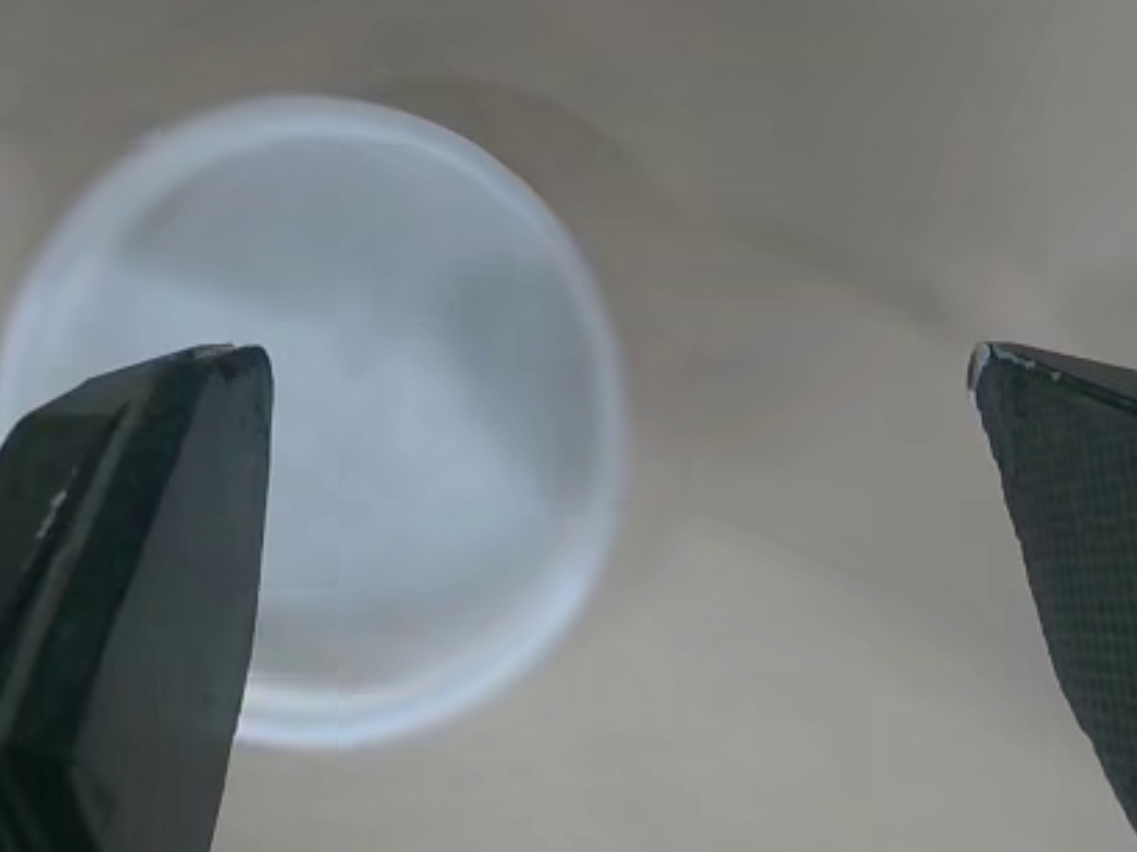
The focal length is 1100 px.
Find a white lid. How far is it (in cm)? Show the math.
Position in the image: (375, 420)
Edge pixels: (120, 161), (547, 649)
Size in the image = √((547 - 120)² + (649 - 161)²) = 648 px
Actual size ≈ 6.7 cm
Distance = focal length · actual size / size in the image = 1100 · 6.7 / 648 = 11.4 cm
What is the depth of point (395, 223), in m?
0.112
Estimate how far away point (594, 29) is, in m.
0.119
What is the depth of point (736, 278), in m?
0.115
